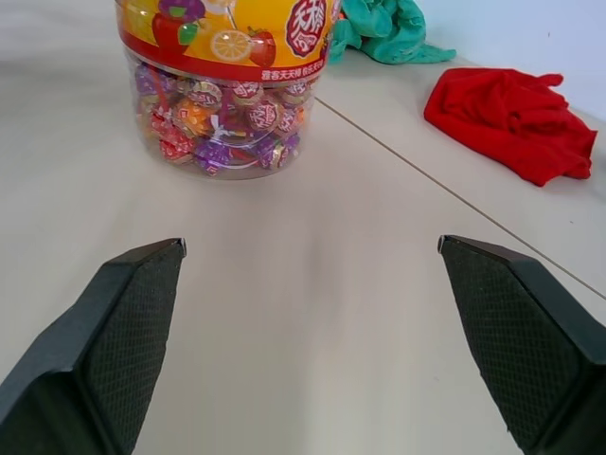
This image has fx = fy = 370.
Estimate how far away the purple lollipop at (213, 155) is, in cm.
23.9
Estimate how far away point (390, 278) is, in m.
0.222
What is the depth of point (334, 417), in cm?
16.1
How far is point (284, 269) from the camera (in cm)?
21.6
